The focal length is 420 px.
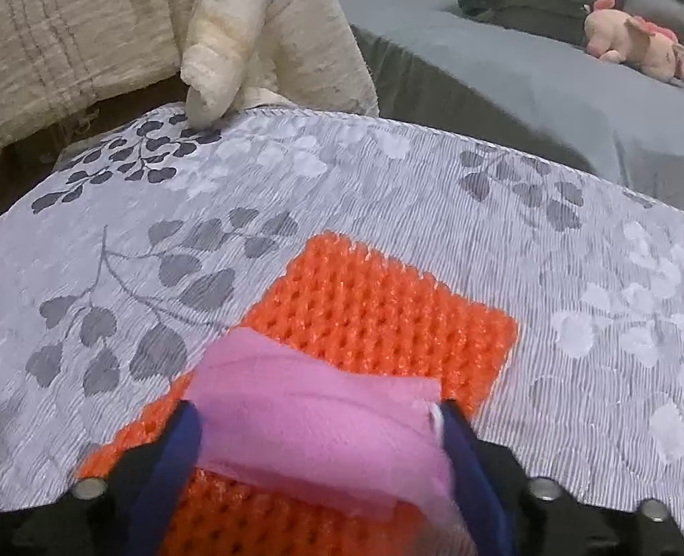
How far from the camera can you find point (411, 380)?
4.54 inches

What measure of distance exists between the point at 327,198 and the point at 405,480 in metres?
0.172

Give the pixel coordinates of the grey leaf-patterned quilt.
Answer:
(618, 302)

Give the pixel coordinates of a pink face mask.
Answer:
(316, 423)

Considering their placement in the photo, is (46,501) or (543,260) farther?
(543,260)

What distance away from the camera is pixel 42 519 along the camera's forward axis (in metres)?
0.054

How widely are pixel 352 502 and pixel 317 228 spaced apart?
0.472 ft

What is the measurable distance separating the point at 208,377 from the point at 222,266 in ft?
0.306

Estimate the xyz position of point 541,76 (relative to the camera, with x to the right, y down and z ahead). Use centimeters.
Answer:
(31.0, -31.4, 53.1)

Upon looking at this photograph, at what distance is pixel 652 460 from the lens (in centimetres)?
11.1

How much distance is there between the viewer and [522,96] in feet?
1.680

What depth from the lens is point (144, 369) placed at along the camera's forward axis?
0.500 ft

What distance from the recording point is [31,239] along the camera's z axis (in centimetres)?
22.5

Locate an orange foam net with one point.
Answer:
(383,322)

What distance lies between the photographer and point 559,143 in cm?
43.5

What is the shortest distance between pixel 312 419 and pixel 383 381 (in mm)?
25

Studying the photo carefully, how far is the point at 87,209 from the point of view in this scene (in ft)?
0.794

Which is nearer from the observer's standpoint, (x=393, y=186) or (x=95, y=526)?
(x=95, y=526)

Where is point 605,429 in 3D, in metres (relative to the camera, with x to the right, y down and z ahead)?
(0.100, 0.054, 0.123)
